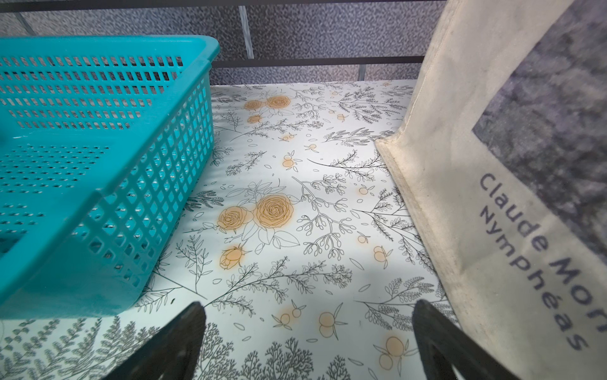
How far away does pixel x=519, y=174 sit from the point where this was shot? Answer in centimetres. Roughly 13 cm
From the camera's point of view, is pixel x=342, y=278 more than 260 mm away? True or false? False
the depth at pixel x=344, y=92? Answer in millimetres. Roughly 366 mm
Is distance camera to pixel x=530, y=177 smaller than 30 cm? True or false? True
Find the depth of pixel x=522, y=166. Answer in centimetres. Roughly 13 cm
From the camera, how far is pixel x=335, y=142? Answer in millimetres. Roughly 281 mm
